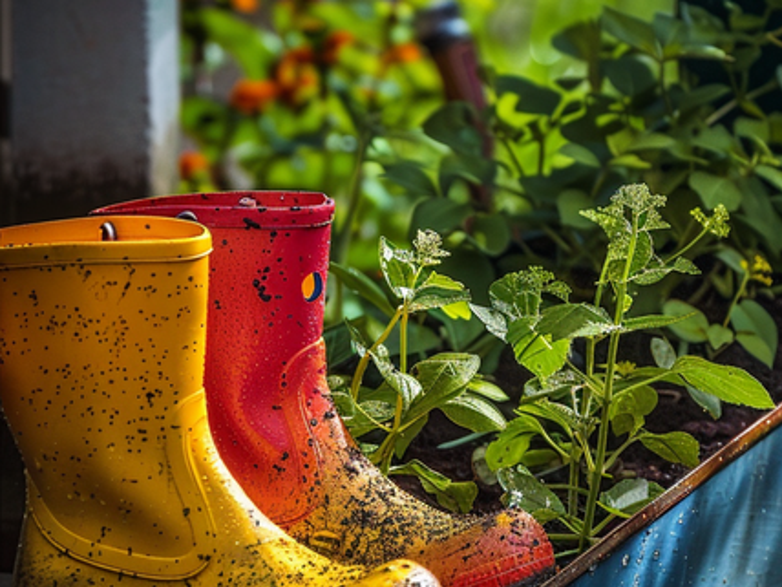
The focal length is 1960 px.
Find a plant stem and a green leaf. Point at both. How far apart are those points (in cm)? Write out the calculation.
Plant stem: at (609, 394), depth ≈ 108.6 cm
Green leaf: at (720, 381), depth ≈ 108.7 cm
Offset across the image ≈ 6.2 cm
Depth offset = 108.7 − 108.6 = 0.1 cm
Straight-line distance = √(offset across the image² + depth offset²) = √(6.2² + 0.1²) = 6.2 cm
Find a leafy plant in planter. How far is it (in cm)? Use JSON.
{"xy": [602, 383], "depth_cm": 111.3}
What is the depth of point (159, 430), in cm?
95.2
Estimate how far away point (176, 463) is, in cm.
95.5
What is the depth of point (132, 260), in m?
0.926
